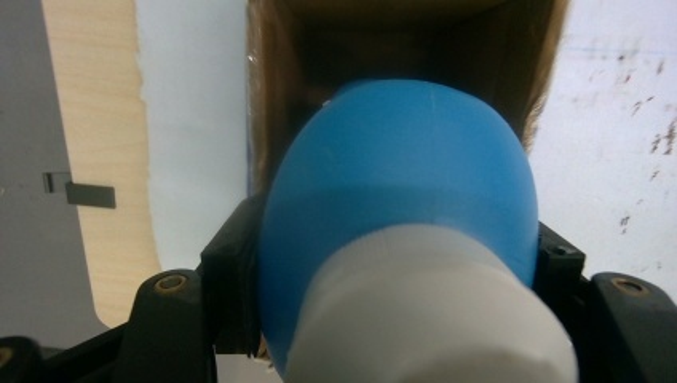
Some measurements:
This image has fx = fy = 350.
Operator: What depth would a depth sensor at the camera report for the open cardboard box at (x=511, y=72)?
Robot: 13.0 centimetres.
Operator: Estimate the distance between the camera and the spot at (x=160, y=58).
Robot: 27.6 centimetres.
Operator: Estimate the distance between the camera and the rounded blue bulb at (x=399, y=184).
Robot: 7.1 centimetres.
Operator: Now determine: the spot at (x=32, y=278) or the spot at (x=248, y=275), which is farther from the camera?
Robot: The spot at (x=32, y=278).
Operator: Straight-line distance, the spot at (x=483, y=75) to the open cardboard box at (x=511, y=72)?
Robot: 2.7 centimetres.
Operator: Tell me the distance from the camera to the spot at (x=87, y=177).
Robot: 31.7 centimetres.
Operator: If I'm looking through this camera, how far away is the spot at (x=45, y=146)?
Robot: 93.5 centimetres.
